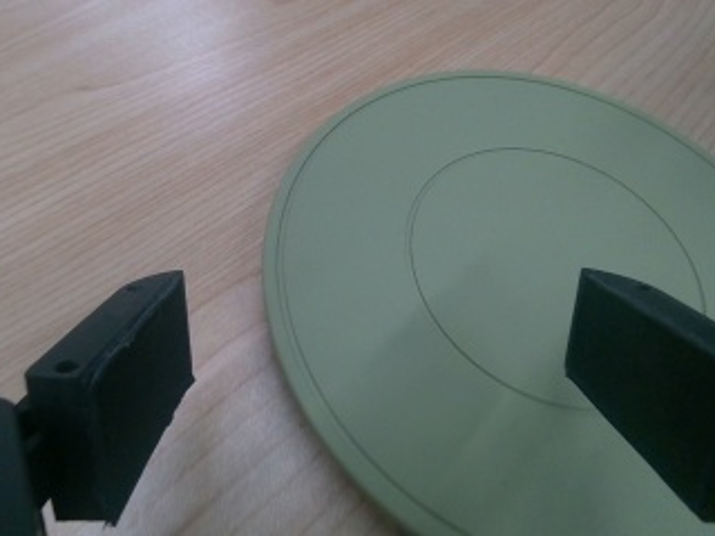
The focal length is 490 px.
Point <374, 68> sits 193 mm from the camera.
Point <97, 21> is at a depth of 185 mm.
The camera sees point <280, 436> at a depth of 118 mm.
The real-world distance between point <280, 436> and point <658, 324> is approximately 84 mm.
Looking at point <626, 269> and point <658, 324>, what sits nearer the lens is point <658, 324>.
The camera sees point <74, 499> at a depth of 63 mm.
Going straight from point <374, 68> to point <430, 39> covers 33 mm.
